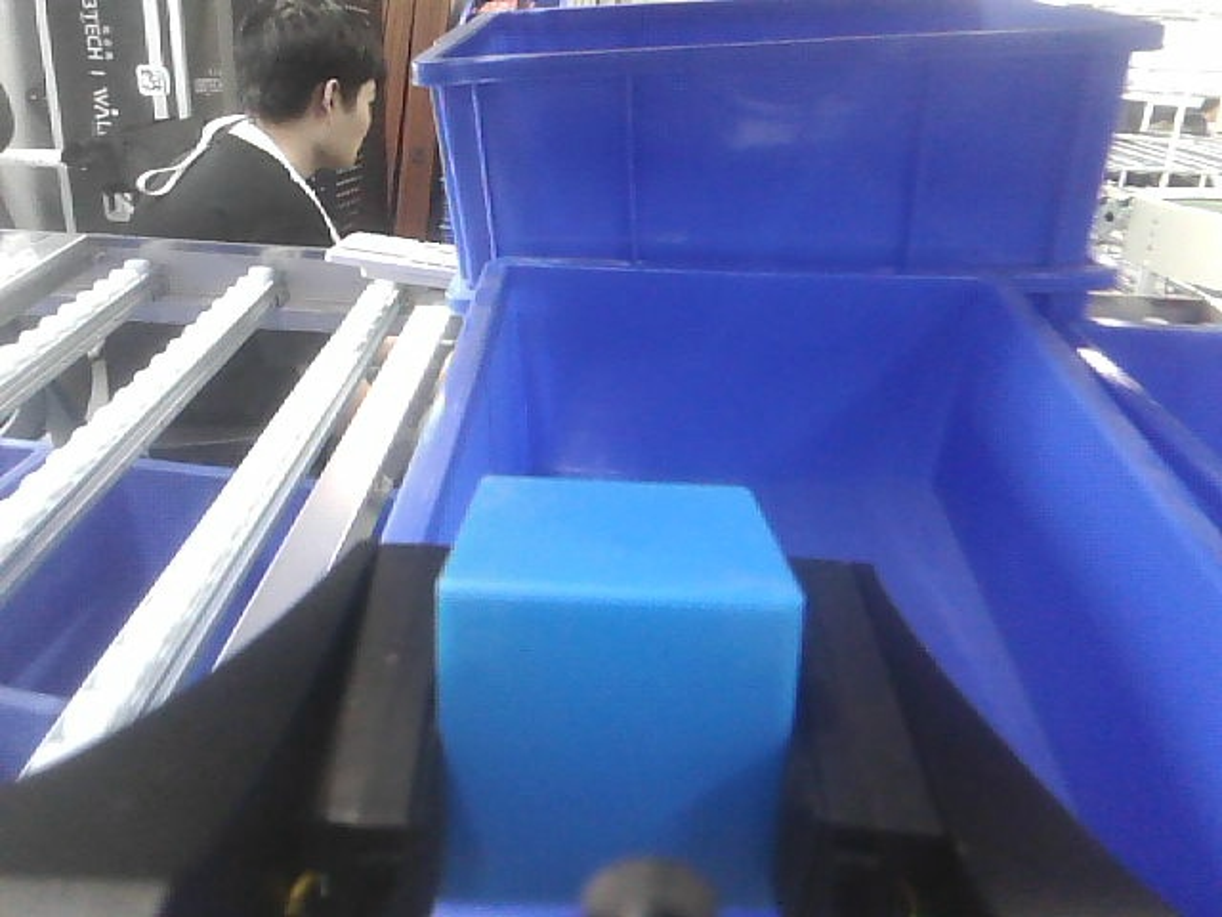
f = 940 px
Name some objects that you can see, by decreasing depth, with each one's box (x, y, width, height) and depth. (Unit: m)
1. blue plastic bin: [0, 439, 231, 342], 1.103 m
2. metal roller conveyor: [0, 260, 153, 155], 0.946 m
3. metal roller conveyor: [0, 267, 277, 329], 0.693 m
4. blue plastic bin: [386, 262, 836, 653], 0.676 m
5. blue plastic bin: [1069, 321, 153, 206], 0.661 m
6. blue plastic bin: [414, 0, 747, 281], 0.606 m
7. metal roller conveyor: [25, 281, 378, 493], 0.587 m

